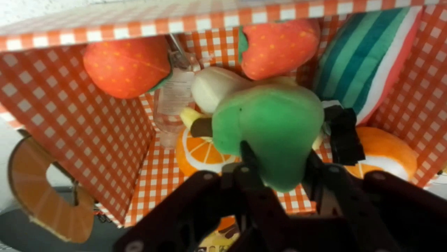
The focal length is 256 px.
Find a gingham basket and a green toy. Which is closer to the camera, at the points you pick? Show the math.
Gingham basket: at (86, 108), depth ≈ 18.4 cm
Green toy: at (268, 120), depth ≈ 15.0 cm
Depths: 15.0 < 18.4
Closer: green toy
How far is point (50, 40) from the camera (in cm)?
10.2
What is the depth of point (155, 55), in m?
0.173
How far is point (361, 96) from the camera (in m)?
0.175
